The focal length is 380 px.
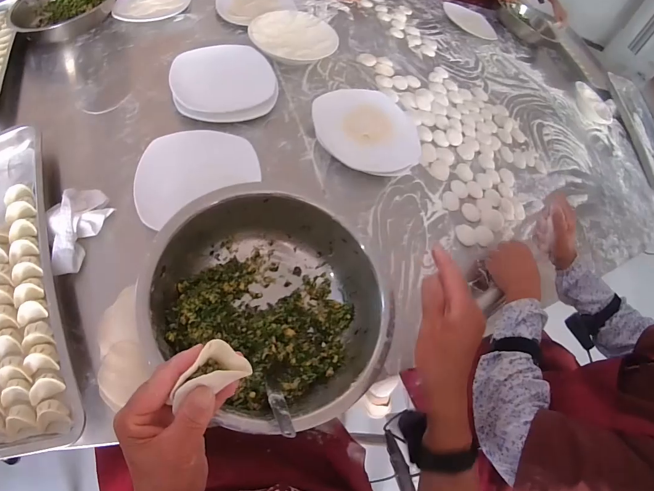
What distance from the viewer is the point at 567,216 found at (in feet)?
1.779

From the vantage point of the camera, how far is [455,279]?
34.3 cm

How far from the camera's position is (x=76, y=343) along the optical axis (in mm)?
415

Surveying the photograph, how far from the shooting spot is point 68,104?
21.22 inches

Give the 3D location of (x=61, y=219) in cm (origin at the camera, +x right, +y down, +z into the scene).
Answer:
(-33.5, -3.4, 39.5)

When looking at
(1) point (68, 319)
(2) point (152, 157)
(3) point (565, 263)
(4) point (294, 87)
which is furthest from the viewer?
(4) point (294, 87)

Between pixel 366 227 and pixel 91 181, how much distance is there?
43.5cm

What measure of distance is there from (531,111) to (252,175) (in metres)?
0.843

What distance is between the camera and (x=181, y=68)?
584 millimetres

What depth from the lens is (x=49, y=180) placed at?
1.641 ft

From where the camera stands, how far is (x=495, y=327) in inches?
19.01

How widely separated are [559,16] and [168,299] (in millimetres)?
2262

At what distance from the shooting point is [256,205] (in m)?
0.478

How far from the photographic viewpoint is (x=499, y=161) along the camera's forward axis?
748 mm

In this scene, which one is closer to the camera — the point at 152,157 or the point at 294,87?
the point at 152,157

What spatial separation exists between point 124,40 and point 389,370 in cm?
81.7

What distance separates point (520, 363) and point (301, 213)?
0.340 m

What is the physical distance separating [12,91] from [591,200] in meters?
1.445

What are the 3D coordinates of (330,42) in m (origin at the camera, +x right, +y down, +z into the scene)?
(0.017, -0.406, 0.683)

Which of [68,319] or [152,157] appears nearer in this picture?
[68,319]

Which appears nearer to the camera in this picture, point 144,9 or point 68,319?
point 68,319

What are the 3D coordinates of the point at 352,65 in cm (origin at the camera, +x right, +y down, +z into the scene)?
(6.2, -38.6, 74.8)

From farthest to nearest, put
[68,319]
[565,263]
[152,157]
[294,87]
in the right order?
[294,87]
[565,263]
[152,157]
[68,319]
